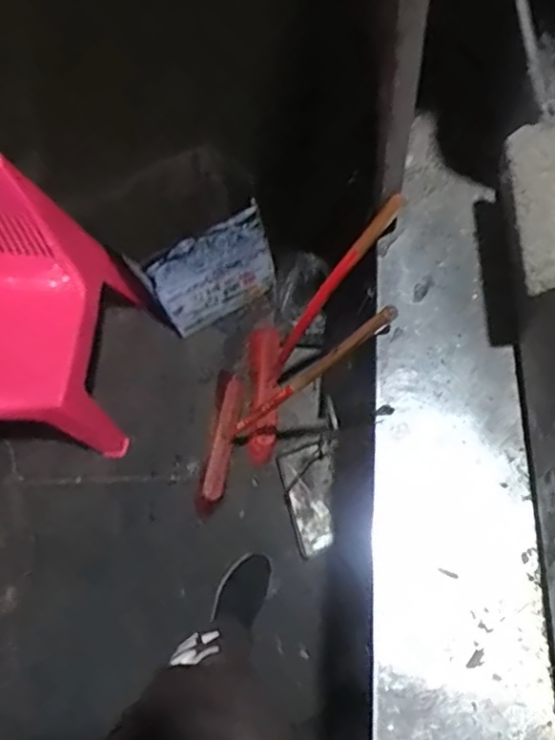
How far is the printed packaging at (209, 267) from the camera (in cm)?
147.9
